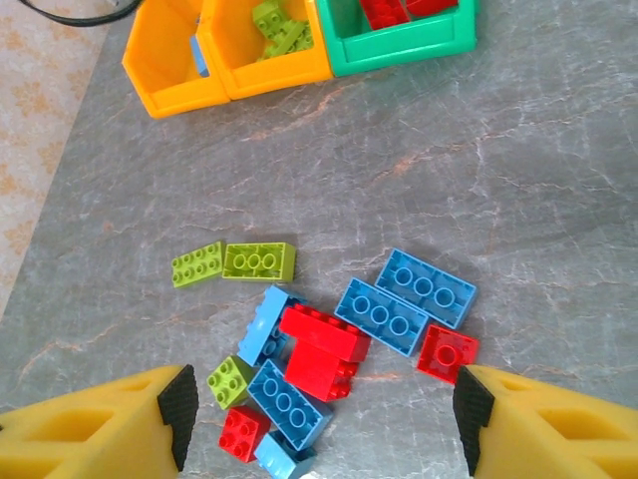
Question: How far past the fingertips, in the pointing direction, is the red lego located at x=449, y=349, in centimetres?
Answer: ~12.9 centimetres.

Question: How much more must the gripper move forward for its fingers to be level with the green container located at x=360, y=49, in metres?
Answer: ~0.297 metres.

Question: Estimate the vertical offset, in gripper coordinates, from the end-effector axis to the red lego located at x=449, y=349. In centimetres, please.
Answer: Down 10.7 centimetres.

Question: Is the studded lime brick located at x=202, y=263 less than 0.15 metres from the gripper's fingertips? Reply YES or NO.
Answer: NO.

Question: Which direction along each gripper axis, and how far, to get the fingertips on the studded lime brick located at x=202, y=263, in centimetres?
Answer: Left 12.0 centimetres, down 12.2 centimetres and forward 26.8 centimetres.

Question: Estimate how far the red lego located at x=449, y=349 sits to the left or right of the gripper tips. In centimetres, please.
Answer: Right 8.3 centimetres.

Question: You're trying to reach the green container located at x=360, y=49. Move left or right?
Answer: Right.

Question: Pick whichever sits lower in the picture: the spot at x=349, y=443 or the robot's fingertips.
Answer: The spot at x=349, y=443.

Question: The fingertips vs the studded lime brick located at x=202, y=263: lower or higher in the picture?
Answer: Lower.

